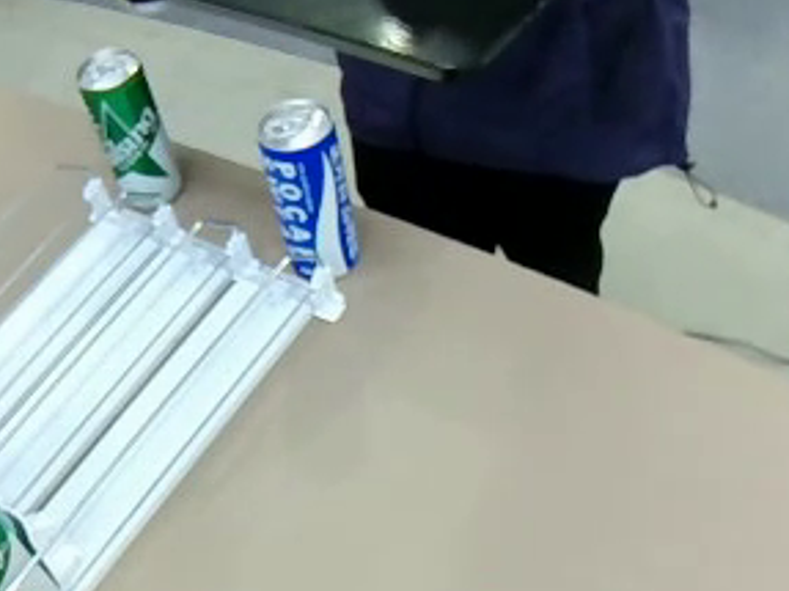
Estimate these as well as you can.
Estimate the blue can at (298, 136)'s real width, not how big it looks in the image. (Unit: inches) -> The blue can at (298, 136) has a width of 2.0 inches.
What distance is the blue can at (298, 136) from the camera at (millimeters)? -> The blue can at (298, 136) appears at a camera distance of 622 millimeters.
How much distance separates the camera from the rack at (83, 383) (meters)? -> The range from the camera to the rack at (83, 383) is 0.709 meters.
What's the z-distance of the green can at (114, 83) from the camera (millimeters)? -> The estimated depth of the green can at (114, 83) from the camera is 700 millimeters.
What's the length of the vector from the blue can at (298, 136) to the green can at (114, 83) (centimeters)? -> The distance from the blue can at (298, 136) to the green can at (114, 83) is 16.8 centimeters.
